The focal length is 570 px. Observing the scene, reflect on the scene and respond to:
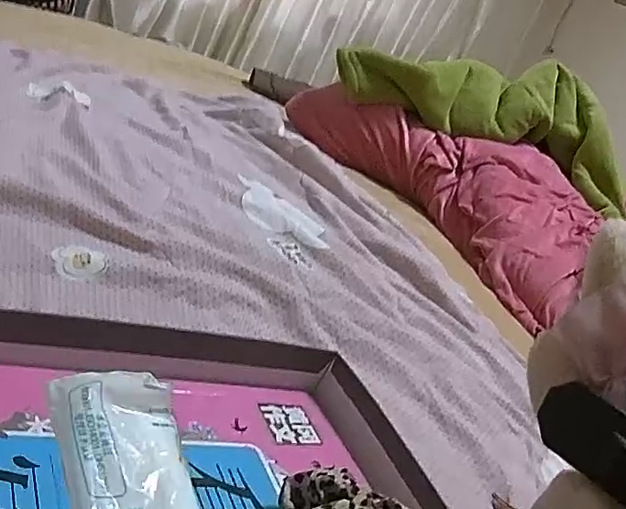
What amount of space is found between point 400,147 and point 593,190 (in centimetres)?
38.9

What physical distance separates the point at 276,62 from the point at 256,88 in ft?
4.923

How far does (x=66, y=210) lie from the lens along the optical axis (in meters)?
0.369

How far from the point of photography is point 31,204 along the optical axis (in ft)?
1.196

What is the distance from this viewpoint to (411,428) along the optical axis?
1.174 ft

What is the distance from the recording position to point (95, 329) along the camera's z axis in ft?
0.861

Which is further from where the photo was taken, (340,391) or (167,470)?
(340,391)

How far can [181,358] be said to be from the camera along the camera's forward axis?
0.958 ft

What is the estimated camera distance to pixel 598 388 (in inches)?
5.22

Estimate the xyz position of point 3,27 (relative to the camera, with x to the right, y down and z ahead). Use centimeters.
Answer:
(-59.6, -52.5, 100.2)

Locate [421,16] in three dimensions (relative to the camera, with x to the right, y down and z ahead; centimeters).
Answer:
(66.1, -135.1, 294.1)

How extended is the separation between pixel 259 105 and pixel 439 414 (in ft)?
2.171

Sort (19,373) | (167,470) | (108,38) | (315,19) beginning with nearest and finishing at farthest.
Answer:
(167,470) < (19,373) < (108,38) < (315,19)

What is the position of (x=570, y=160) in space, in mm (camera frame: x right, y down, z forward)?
(530, -217, 1065)

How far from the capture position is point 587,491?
0.399ft

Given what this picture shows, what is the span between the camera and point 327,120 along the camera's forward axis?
106.2 centimetres

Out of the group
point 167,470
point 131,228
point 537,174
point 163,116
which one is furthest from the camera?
point 537,174

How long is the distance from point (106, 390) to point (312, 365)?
0.240 m

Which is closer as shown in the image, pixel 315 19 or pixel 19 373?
pixel 19 373

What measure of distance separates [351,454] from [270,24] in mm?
2690

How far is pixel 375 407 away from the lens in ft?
1.013

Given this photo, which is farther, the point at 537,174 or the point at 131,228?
the point at 537,174

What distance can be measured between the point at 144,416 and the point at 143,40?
4.980 feet
